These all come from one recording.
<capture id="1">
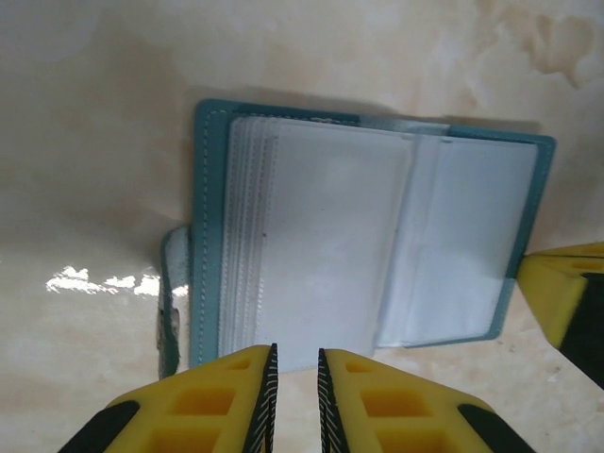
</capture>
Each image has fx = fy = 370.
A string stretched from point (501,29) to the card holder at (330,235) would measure 110 mm.
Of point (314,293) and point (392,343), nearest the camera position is point (314,293).
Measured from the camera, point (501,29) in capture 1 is 149 mm away.
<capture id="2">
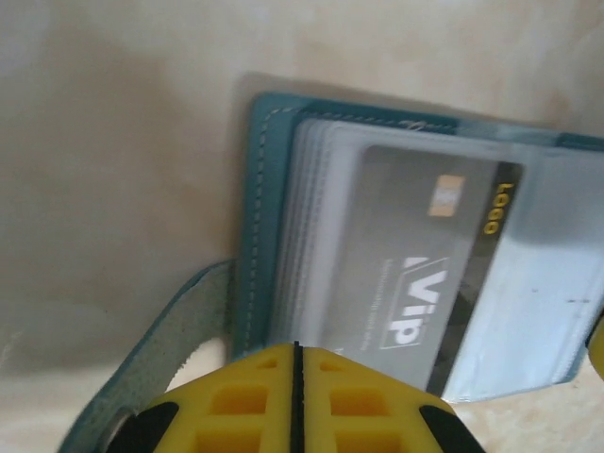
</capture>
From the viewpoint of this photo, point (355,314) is 102 mm away.
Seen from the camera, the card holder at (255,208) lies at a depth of 87 mm.
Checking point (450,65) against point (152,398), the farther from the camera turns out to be point (450,65).
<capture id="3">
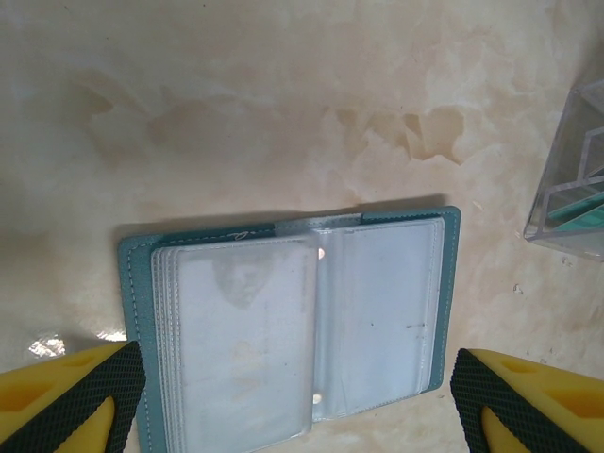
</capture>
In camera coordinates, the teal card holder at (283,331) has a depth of 155 mm.
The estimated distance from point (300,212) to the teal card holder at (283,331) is 50 mm.
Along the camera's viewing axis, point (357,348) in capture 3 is 176 mm out.
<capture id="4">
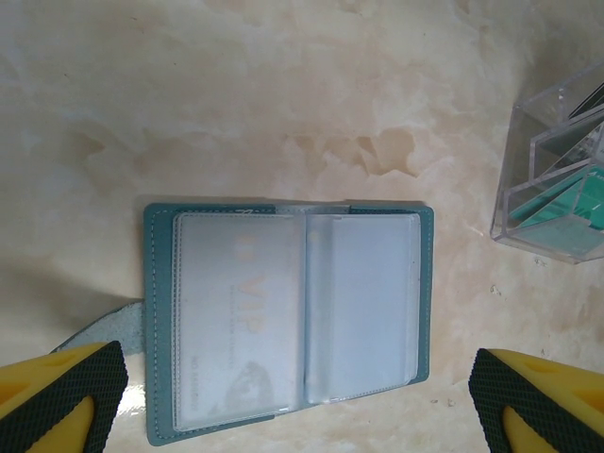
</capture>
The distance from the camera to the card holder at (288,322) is 176 mm.
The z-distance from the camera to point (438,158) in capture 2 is 93 mm.
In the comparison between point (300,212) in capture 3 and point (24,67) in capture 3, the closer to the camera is point (24,67) in capture 3.
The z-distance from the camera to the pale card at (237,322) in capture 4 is 164 mm.
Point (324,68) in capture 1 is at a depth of 126 mm.
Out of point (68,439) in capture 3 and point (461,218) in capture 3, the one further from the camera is point (461,218) in capture 3.
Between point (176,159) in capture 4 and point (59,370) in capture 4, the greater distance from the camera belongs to point (176,159) in capture 4.
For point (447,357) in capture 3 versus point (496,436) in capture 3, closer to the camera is point (496,436) in capture 3.
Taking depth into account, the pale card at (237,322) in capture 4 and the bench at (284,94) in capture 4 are 109 mm apart.
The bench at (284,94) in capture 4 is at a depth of 178 mm.
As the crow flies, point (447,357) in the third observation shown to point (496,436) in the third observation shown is 159 mm.
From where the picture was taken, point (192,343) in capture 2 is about 91 mm away.
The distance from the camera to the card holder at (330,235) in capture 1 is 137 mm.
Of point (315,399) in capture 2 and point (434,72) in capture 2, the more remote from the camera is point (434,72) in capture 2.
